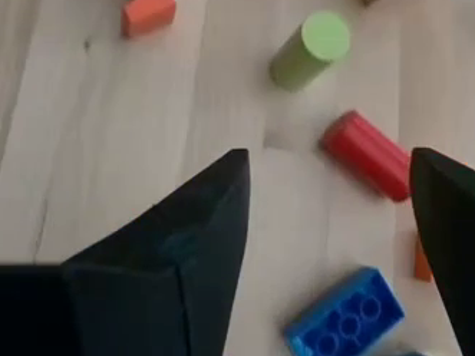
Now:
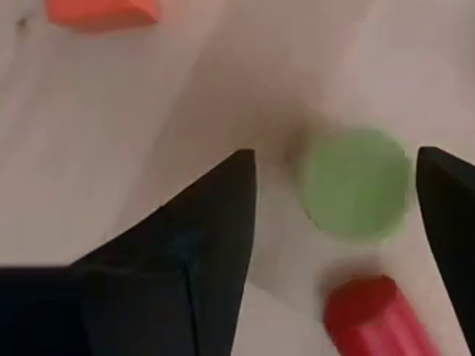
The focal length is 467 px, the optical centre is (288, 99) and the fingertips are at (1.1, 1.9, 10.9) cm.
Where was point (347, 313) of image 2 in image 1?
[335, 131]
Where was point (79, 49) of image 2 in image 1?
[129, 50]
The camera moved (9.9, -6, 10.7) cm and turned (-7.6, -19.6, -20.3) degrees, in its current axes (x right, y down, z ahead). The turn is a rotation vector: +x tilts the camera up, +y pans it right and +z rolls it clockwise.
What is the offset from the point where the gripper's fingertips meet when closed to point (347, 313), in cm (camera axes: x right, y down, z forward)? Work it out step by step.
Same point in image 1: (335, 131)
Lens distortion: small
Without the rotation = (335, 131) rotated by (7.6, 19.6, 20.3) degrees = (501, 116)
Shift in y = 116 − 313 = -197 px
Pixels from centre = 116 − 99 = 17 px
Depth = (focal length × move down − pixels from centre × move ahead) ÷ shift = (467 × (-6) − 17 × 10.7) ÷ (-197) = (-2802 − 181.9) ÷ (-197) = -2983.9 ÷ (-197) = 15.1 cm
Right of the camera = (x − centre x) × depth ÷ focal length = (347 − 288) × 15.1 ÷ 467 = 1.9 cm
Down from the camera = (y − centre y) × depth ÷ focal length = (313 − 99) × 15.1 ÷ 467 = 6.9 cm
From the fingertips = (right, down, depth) − fingertips = (1.9, 6.9, 15.1) − (1.1, 1.9, 10.9) = (0.8, 5.0, 4.2) cm
If I closed now, would that point be between the fingertips? no
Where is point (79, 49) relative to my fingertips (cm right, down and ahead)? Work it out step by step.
Same point in image 1: (129, 50)
Lens distortion: small
Without the rotation = (129, 50) rotated by (7.6, 19.6, 20.3) degrees = (326, -33)
Shift in x = 326 − 79 = 247 px
Pixels from centre = 326 − 288 = 38 px
Depth = (focal length × move right − pixels from centre × move ahead) ÷ shift = (467 × 9.9 − 38 × 10.7) ÷ 247 = (4623.3 − 406.6) ÷ 247 = 4216.7 ÷ 247 = 17.1 cm
Right of the camera = (x − centre x) × depth ÷ focal length = (79 − 288) × 17.1 ÷ 467 = -7.7 cm
Down from the camera = (y − centre y) × depth ÷ focal length = (49 − 99) × 17.1 ÷ 467 = -1.8 cm
From the fingertips = (right, down, depth) − fingertips = (-7.7, -1.8, 17.1) − (1.1, 1.9, 10.9) = (-8.8, -3.7, 6.2) cm
If I closed now, would that point be between the fingertips? no
